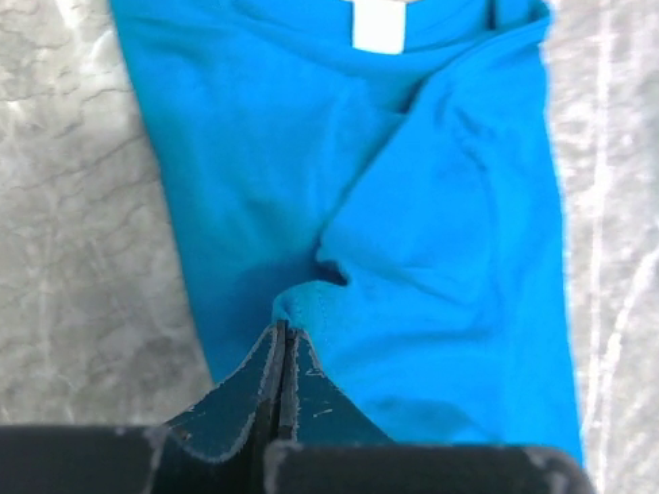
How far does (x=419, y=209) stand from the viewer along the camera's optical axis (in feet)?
0.769

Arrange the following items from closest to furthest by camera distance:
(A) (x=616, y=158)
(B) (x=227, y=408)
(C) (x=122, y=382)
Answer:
(B) (x=227, y=408), (C) (x=122, y=382), (A) (x=616, y=158)

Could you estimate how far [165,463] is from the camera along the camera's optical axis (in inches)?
1.42

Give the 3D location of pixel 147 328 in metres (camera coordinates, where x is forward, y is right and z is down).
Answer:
(0.177, -0.062, 0.028)

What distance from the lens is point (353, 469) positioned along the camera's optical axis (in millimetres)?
32

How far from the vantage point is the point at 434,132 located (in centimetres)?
24.0

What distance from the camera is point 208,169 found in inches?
7.24

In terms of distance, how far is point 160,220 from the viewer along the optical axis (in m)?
0.180

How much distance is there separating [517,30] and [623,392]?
26.5 cm

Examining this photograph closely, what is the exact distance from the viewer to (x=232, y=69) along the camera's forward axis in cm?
18.5

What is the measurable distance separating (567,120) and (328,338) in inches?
8.76

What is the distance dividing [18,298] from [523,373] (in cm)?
24.3

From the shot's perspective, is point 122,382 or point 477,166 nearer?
point 122,382

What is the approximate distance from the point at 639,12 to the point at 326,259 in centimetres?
33.0

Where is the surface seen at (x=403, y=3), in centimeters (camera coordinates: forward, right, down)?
(24.1, 3.2, -10.8)

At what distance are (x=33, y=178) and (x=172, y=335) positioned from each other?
0.220ft

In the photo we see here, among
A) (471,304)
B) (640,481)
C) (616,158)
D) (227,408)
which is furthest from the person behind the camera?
(640,481)

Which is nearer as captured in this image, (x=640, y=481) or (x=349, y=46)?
(x=349, y=46)

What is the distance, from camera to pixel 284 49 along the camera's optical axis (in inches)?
7.79

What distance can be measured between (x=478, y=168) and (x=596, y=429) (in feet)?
0.717

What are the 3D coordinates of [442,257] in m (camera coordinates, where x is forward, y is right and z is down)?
(0.243, 0.051, 0.005)

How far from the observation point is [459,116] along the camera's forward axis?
0.252 m

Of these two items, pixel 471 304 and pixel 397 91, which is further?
pixel 471 304
